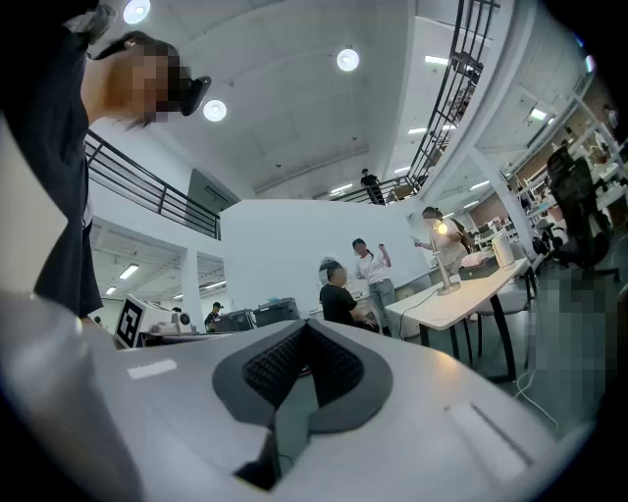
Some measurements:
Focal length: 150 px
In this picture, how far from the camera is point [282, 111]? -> 3.60 metres
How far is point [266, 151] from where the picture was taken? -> 4.83 metres
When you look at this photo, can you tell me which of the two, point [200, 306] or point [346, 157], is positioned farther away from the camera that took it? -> Point [346, 157]
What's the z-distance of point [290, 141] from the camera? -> 4.75 metres
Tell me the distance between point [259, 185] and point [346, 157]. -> 4.13 metres
